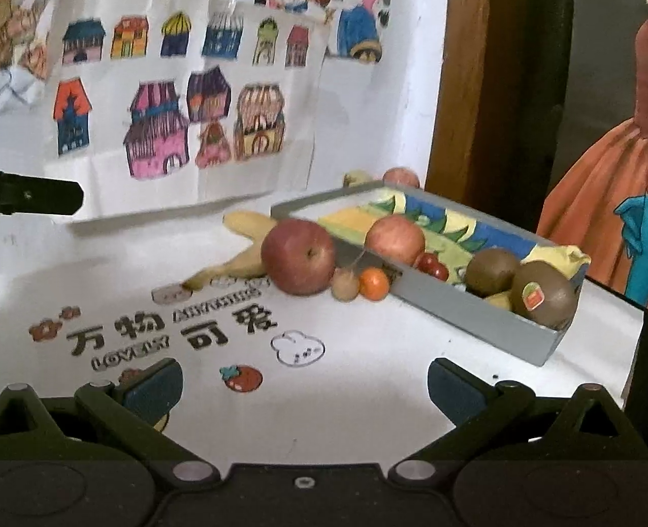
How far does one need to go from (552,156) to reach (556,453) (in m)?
0.796

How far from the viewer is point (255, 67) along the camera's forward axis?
0.433 metres

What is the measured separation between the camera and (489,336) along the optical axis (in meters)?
0.305

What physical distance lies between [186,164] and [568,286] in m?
0.418

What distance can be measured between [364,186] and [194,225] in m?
0.276

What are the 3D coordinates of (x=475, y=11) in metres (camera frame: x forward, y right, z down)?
(0.497, 0.259, -0.422)

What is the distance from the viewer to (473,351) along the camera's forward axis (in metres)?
0.301

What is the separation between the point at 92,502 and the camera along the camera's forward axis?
40mm

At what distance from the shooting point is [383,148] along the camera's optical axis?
665 mm

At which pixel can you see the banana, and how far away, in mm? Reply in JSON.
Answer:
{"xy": [233, 266], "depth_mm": 362}

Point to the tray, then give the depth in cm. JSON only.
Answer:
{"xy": [478, 313], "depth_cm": 30.6}

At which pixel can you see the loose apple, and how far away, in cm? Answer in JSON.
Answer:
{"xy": [299, 256], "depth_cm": 32.6}

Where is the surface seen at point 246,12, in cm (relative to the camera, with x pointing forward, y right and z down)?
(38.6, -9.1, -30.9)

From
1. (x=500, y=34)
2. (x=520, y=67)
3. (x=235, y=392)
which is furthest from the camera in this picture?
(x=520, y=67)

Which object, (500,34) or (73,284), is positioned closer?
(73,284)

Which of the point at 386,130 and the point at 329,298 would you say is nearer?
the point at 329,298

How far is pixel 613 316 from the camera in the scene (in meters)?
0.372

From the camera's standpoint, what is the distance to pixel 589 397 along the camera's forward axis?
0.234ft

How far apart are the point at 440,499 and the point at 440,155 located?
2.174ft

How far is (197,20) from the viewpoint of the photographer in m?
0.349
